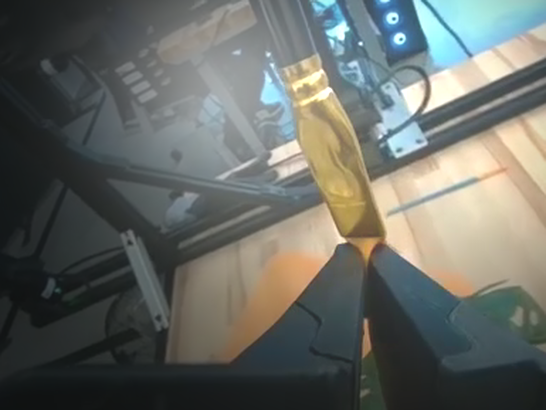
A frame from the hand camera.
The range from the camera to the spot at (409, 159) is 664 mm.
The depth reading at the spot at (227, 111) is 1893 mm.
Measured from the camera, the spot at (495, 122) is 631 mm away.
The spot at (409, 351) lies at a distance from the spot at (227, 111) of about 1876 mm.
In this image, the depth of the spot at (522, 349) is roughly 58 mm.
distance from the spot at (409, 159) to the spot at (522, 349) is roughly 635 mm
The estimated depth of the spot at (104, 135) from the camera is 3113 mm.
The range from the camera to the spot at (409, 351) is 71 mm.
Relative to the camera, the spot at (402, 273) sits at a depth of 86 mm.
